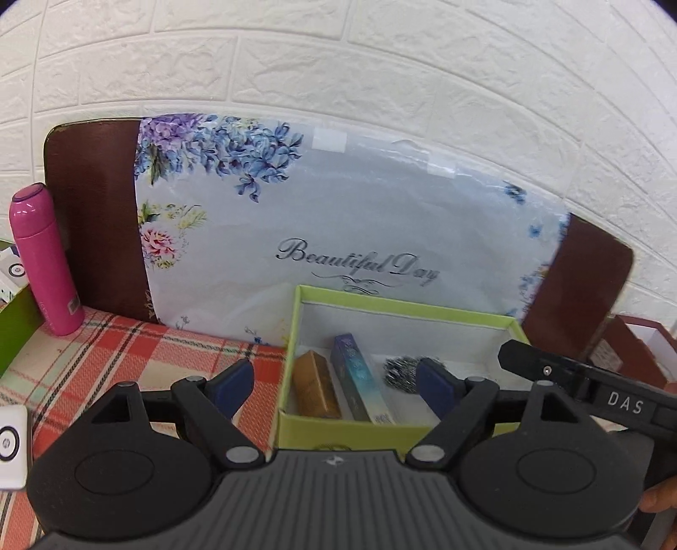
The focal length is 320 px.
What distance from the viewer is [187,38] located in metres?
0.205

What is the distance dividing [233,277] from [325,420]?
0.187 m

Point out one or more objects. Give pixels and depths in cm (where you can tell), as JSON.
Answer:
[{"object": "gold carton", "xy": [315, 387], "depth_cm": 28.5}, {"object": "green box", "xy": [406, 311], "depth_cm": 34.5}, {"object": "blue carton", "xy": [360, 383], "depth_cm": 29.8}, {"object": "floral board", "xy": [339, 220], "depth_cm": 29.4}, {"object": "table", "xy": [127, 347], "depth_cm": 31.3}, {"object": "pink bottle", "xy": [45, 260]}]

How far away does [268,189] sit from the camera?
27.4 cm

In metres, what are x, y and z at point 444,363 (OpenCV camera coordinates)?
(0.145, 0.101, 0.389)

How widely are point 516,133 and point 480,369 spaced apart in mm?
303

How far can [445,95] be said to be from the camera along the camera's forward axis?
9.74 inches

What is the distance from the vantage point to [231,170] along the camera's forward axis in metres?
0.262

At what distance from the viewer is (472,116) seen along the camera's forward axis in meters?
0.258

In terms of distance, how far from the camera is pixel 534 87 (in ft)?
0.760

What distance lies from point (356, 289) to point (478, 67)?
0.887 ft

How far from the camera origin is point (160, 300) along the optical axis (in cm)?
34.1

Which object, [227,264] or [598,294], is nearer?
[227,264]

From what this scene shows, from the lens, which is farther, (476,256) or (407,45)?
(476,256)

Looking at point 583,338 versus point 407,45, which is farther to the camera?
point 583,338

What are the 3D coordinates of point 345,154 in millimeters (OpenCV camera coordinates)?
(10, -117, 260)

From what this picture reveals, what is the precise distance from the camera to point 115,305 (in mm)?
347

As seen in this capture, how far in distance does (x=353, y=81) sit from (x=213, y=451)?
0.292m
